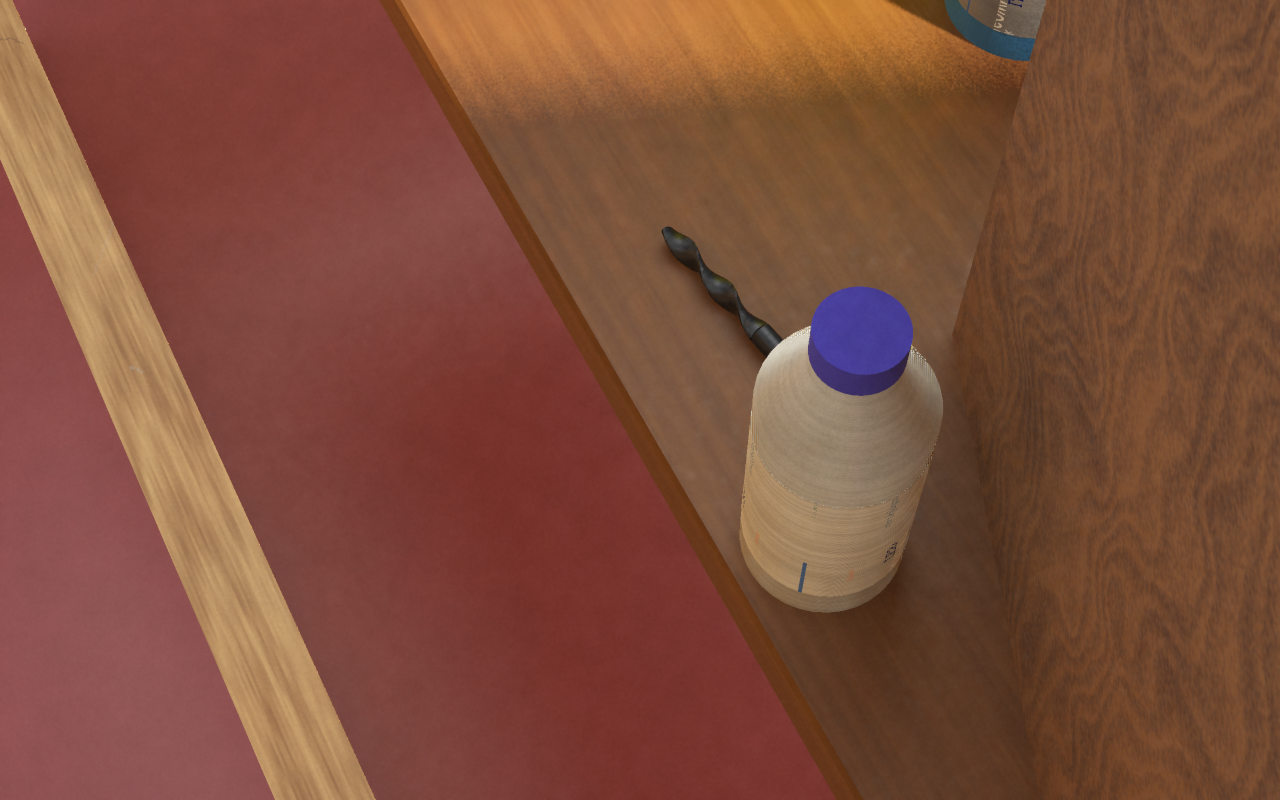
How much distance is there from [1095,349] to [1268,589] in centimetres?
13.2

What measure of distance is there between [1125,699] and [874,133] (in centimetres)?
31.2

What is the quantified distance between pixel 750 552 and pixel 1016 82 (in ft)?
0.811

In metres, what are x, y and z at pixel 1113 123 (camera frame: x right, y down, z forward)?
(0.125, -0.073, 0.497)

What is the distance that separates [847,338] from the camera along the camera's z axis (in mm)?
554

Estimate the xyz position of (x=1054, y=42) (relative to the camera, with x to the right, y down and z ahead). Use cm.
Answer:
(12.0, -10.4, 54.8)

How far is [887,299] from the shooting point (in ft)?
1.837

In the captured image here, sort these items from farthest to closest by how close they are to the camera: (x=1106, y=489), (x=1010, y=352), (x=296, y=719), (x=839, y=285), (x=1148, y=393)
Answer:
(x=839, y=285)
(x=1010, y=352)
(x=1106, y=489)
(x=1148, y=393)
(x=296, y=719)

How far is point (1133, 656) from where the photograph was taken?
51.7 centimetres

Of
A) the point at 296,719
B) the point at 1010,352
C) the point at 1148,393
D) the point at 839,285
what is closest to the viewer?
the point at 296,719

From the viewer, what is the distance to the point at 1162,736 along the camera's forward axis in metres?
0.496

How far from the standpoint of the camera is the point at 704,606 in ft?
5.406

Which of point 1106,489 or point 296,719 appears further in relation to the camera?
point 1106,489

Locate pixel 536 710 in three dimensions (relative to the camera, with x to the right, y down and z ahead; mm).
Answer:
(-88, 264, 1604)

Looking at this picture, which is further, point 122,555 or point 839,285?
point 122,555

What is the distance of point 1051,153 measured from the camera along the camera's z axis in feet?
1.839

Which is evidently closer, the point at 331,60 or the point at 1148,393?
the point at 1148,393

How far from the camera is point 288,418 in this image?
68.38 inches

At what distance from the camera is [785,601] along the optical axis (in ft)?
2.207

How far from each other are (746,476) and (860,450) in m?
0.071

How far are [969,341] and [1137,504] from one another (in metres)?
0.200

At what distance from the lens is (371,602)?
1.651m

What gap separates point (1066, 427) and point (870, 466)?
60 mm
